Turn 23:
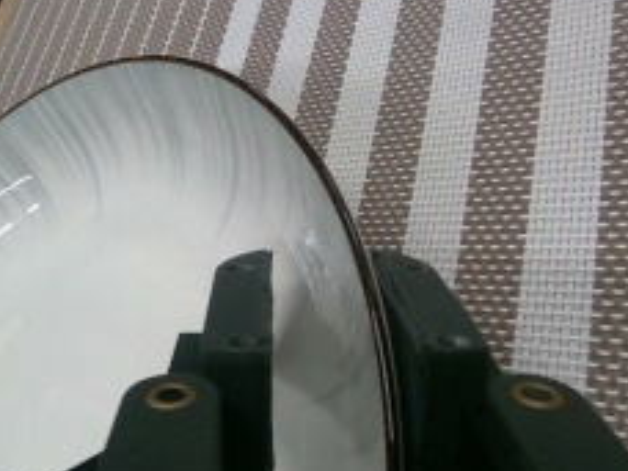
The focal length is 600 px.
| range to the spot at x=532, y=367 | 9.7 centimeters |
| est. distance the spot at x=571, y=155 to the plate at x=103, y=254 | 10.9 centimeters |
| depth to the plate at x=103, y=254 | 15.0 centimeters |
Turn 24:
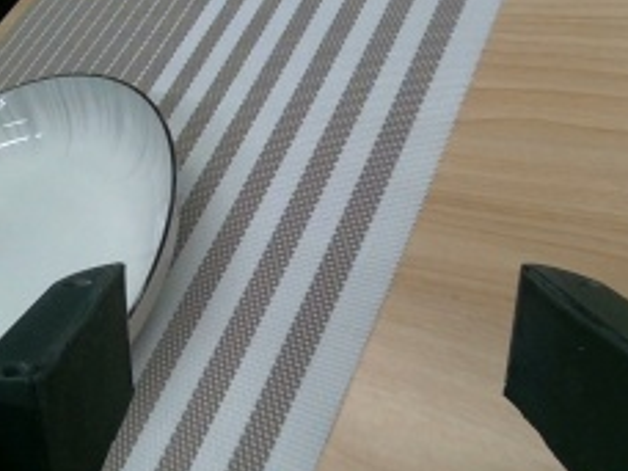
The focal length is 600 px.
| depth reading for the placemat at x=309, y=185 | 22.6 centimeters |
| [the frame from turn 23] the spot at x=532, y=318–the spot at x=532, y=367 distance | 0.8 centimeters |
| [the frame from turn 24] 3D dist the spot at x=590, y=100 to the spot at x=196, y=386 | 16.3 centimeters |
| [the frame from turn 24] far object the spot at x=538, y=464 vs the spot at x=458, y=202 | The spot at x=458, y=202 |
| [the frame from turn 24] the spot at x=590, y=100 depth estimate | 21.0 centimeters |
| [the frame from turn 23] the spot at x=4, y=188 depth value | 16.2 centimeters |
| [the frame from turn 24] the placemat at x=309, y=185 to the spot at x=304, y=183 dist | 0.3 centimeters |
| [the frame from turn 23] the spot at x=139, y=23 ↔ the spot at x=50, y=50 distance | 5.2 centimeters |
